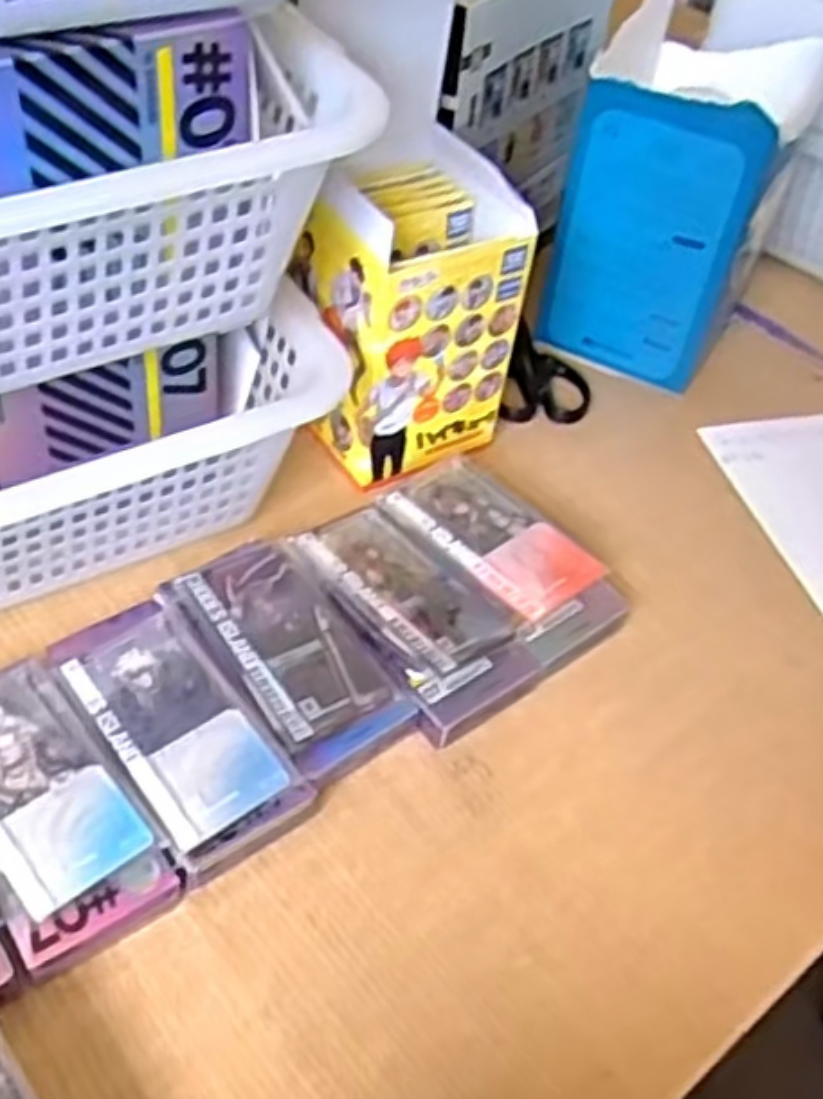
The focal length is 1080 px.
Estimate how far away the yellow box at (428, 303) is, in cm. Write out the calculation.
Edge pixels: (442, 127), (361, 486)
Physical span ≈ 19.3 cm
Span in pixels = √((442 - 361)² + (486 - 127)²) = 368 px
Distance from the camera = focal length × physical span / span in pixels = 1080 × 19.3 / 368 = 56.6 cm
